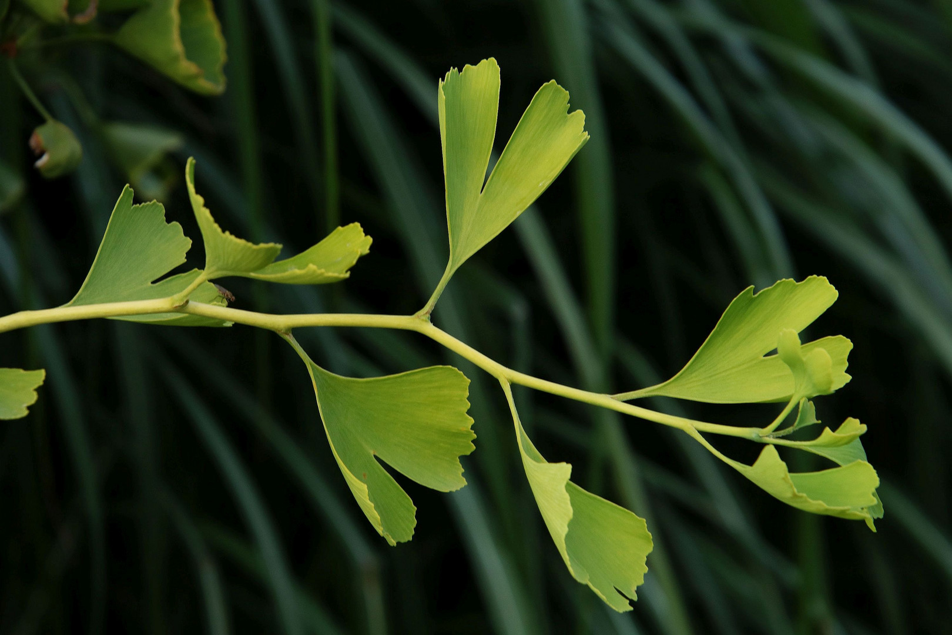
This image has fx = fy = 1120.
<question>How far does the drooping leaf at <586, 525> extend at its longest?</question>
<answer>~6.9cm</answer>
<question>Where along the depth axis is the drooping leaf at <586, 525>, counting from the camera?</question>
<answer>~31.8cm</answer>
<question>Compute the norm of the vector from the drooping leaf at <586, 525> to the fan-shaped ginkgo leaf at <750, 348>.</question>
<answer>~6.8cm</answer>
